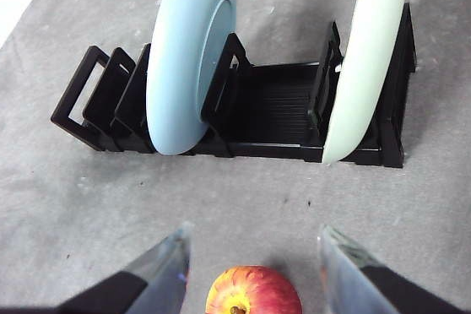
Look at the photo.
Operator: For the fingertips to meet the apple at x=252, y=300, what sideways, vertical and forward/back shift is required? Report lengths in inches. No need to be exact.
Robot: 0in left, 5in down and 4in forward in the gripper frame.
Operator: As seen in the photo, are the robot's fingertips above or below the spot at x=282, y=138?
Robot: In the photo, the robot's fingertips are below the spot at x=282, y=138.
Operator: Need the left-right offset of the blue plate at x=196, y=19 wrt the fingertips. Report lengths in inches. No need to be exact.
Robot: 2in left to line up with the blue plate at x=196, y=19.
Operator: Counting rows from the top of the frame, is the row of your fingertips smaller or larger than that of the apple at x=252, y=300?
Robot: The row number is smaller for the fingertips.
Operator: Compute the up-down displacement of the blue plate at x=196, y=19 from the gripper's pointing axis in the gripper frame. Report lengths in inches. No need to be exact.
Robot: You need 3in up.
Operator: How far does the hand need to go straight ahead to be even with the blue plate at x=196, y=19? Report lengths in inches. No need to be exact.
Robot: 8in along the approach axis.
